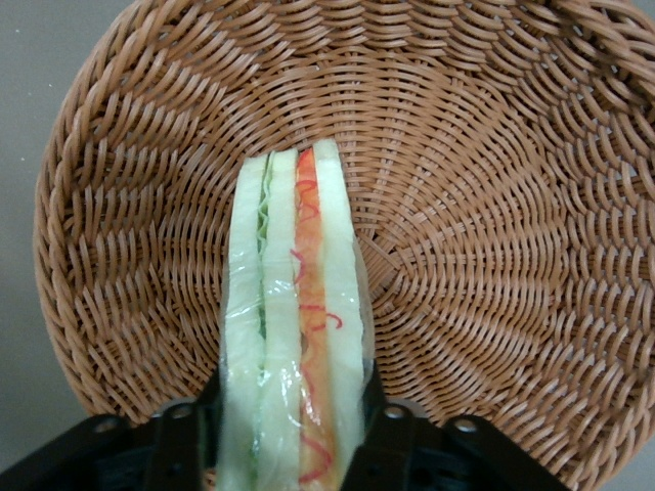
Looking through the camera, the spot at (370, 341) is about 5.9 inches away.
The wrapped sandwich @ (297, 337) appears at a camera distance of 5.5 inches.
The image puts the spot at (133, 88) at a depth of 6.5 inches.
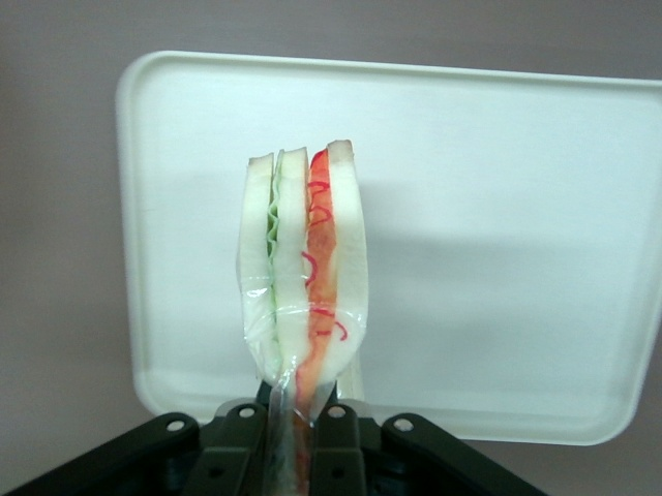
Looking through the camera, the spot at (565, 223) is about 11.0 inches away.
The tray @ (497, 258) appears at a camera distance of 11.3 inches.
The image puts the sandwich @ (303, 279) at a depth of 5.2 inches.
